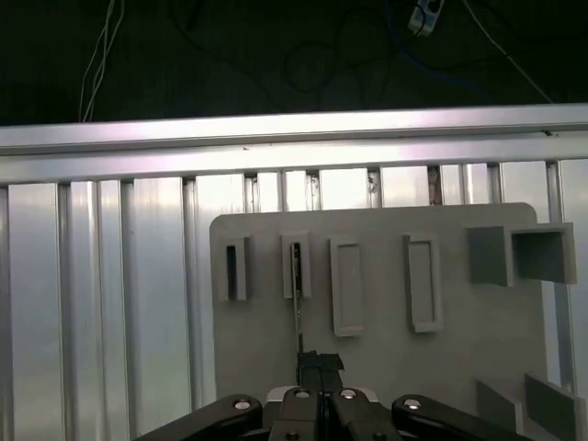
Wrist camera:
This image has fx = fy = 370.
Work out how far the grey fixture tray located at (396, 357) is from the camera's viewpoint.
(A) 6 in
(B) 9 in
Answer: (B) 9 in
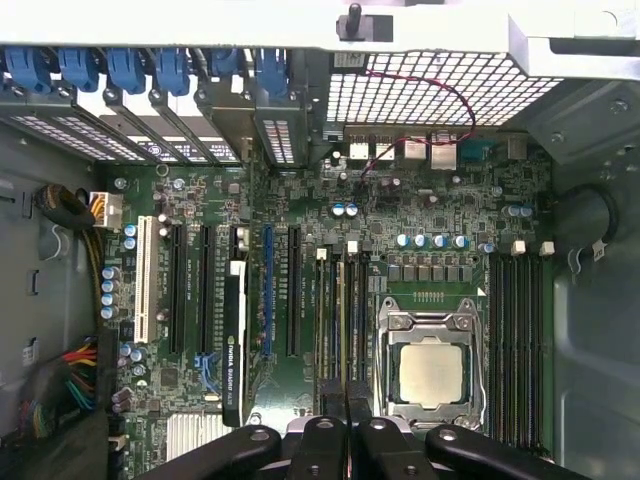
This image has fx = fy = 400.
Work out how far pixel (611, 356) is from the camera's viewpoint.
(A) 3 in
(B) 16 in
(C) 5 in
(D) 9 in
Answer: (D) 9 in
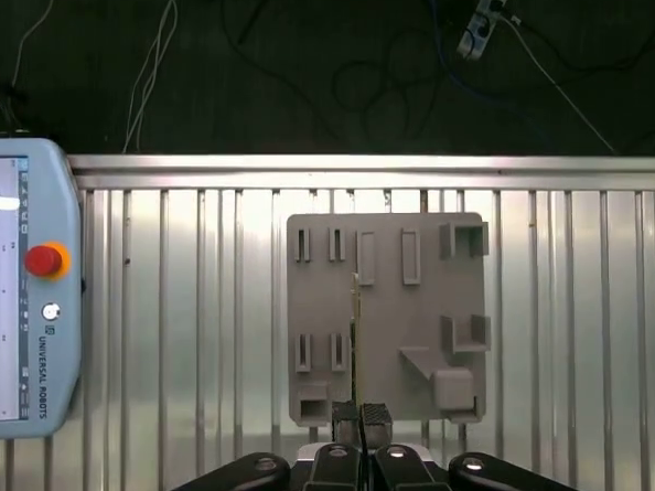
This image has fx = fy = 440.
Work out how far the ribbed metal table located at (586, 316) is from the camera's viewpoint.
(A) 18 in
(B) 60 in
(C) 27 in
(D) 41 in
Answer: (A) 18 in
